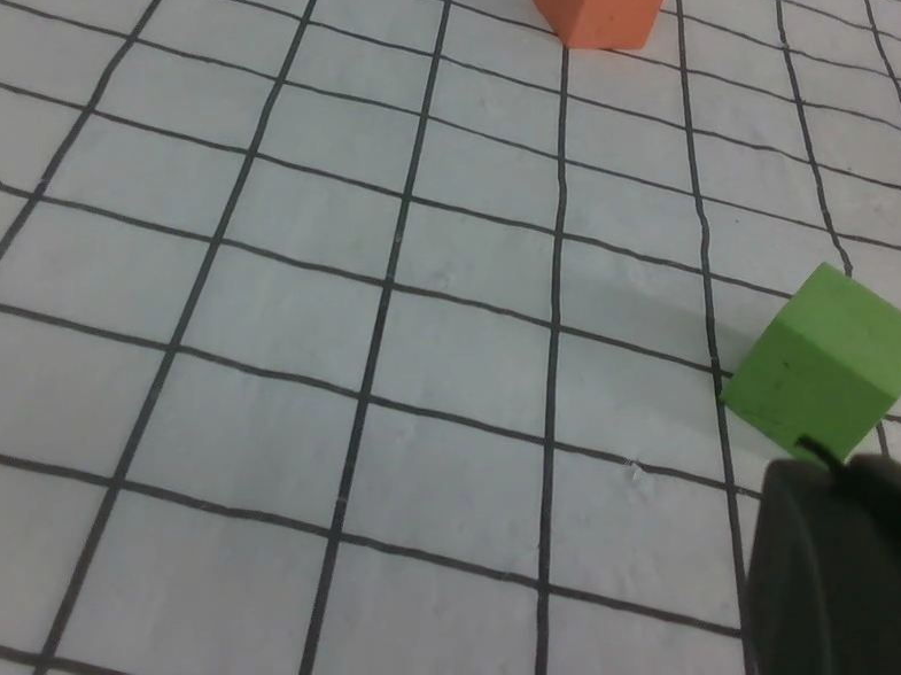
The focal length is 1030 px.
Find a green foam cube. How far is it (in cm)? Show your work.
Position in the image: (826, 364)
Endpoints: (774, 443), (879, 298)
Apparent span = sqrt((879 - 774)^2 + (443 - 298)^2) = 179 px
True span: about 4.9 cm
Depth = focal length * true span / apparent span = 1030 * 4.9 / 179 = 28.2 cm
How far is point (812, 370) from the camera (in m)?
0.27
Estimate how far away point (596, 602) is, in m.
0.23
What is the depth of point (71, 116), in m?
0.31
